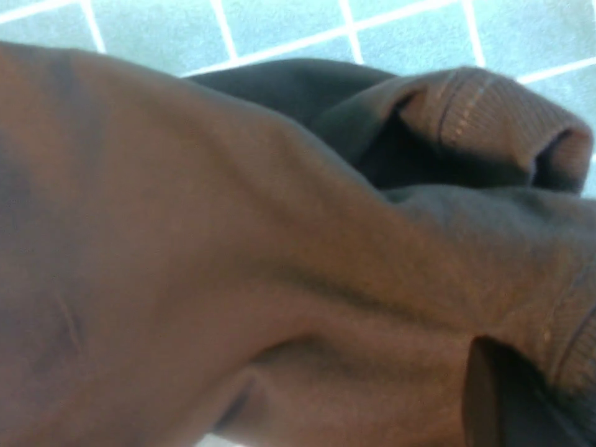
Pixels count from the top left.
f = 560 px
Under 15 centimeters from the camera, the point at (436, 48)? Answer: No.
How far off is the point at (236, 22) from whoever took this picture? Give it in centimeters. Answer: 21.2 centimeters.
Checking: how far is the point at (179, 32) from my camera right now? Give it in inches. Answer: 8.3 inches.
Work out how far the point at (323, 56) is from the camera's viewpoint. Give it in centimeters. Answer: 22.0 centimeters.
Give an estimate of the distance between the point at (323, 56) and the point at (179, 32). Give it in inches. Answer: 2.2 inches.
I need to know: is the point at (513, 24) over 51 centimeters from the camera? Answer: No.
